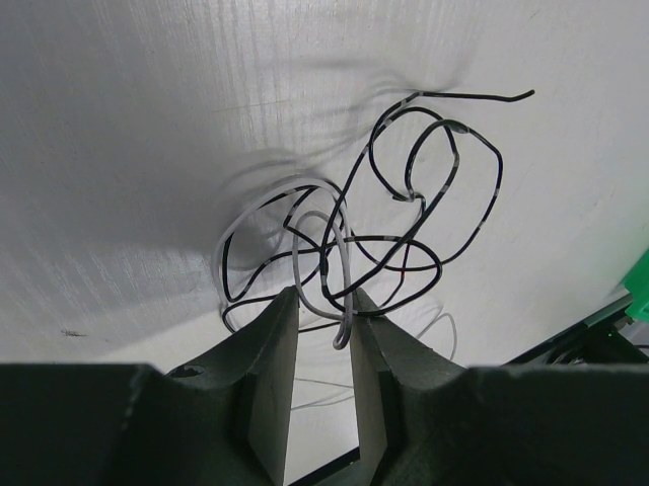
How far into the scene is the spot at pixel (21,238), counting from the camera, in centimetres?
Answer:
9.7
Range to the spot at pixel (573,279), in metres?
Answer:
0.356
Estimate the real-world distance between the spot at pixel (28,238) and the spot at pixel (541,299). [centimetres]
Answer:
36.2
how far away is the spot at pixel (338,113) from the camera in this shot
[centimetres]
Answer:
11.8
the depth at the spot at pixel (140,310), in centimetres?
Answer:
13.1
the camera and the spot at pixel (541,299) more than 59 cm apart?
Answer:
No.
